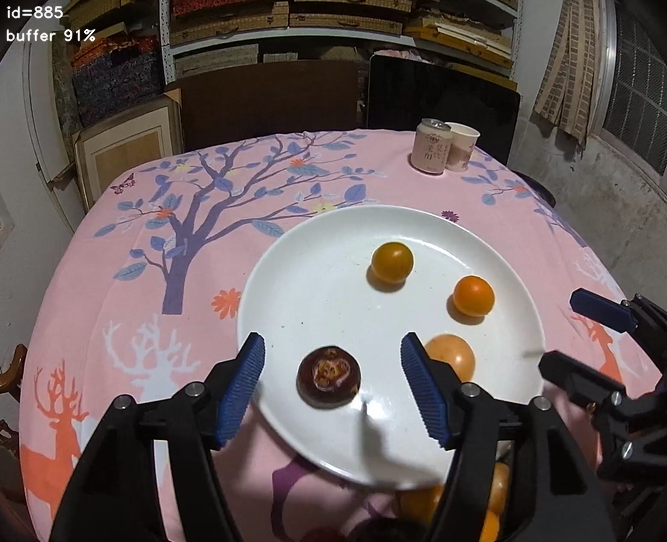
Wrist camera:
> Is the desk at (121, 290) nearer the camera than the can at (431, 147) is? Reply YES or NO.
YES
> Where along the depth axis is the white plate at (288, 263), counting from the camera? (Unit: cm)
22.8 centimetres
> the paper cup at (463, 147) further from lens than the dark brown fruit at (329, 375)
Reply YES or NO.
YES
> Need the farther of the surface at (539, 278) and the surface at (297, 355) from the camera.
The surface at (539, 278)
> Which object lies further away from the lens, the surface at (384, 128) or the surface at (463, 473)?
The surface at (384, 128)
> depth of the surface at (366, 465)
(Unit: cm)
12.3 centimetres
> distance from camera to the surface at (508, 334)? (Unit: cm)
19.8 centimetres
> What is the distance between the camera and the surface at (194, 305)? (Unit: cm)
21.9 centimetres
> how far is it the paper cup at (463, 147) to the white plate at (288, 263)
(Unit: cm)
39.3 centimetres
